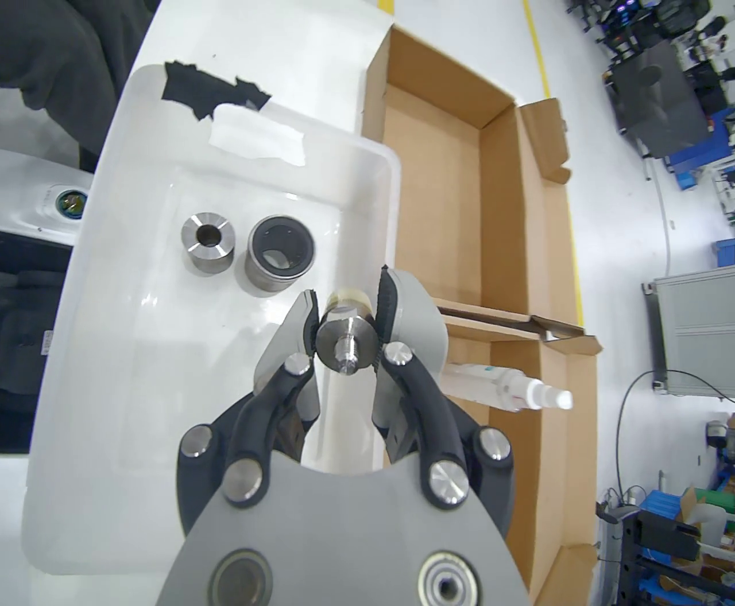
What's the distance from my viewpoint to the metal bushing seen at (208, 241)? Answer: Approx. 222 mm.
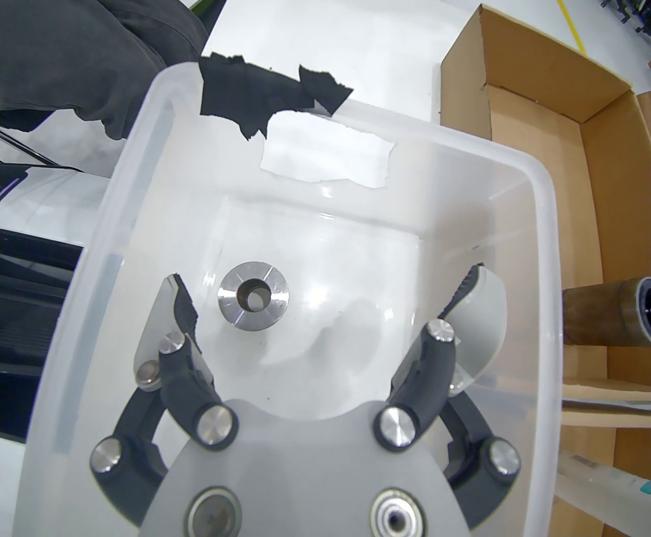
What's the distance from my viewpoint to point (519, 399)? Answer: Approx. 104 mm.
